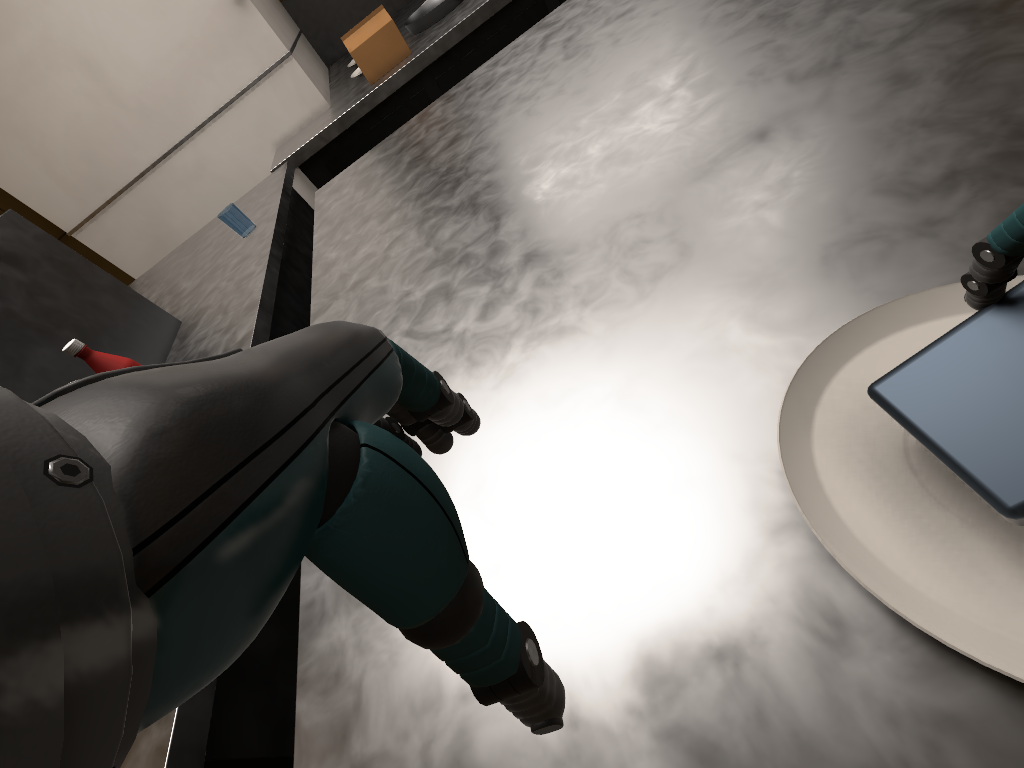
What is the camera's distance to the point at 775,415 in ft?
1.141

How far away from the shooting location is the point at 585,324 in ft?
1.652

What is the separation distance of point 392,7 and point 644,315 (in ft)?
12.089

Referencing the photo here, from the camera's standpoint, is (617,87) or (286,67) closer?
(617,87)

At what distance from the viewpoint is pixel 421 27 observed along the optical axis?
2033 millimetres

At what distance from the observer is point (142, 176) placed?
6.696 feet

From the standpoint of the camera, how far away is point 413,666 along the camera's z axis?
14.62 inches

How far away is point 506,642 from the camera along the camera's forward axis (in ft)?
0.376

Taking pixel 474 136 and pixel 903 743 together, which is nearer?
pixel 903 743

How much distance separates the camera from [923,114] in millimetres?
446

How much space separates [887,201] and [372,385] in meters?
0.516

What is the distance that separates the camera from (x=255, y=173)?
217.1 cm

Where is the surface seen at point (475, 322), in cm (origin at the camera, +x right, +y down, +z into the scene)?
(-5.0, -8.5, 60.6)

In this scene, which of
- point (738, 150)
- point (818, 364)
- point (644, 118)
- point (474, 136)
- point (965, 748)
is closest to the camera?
point (965, 748)

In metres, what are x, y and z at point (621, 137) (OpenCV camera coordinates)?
(0.174, -0.393, 0.701)

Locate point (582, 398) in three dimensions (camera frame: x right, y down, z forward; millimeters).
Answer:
(72, 15, 446)

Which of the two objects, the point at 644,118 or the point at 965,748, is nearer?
the point at 965,748

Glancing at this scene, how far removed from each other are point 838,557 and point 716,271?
0.295 meters

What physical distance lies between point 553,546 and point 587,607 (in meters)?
0.055

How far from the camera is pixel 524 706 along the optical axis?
124 mm

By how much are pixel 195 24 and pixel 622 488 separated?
8.224ft

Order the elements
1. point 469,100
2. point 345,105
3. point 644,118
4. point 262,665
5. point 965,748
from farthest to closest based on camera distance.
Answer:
1. point 345,105
2. point 469,100
3. point 644,118
4. point 262,665
5. point 965,748

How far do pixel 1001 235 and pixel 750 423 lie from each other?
0.615 feet
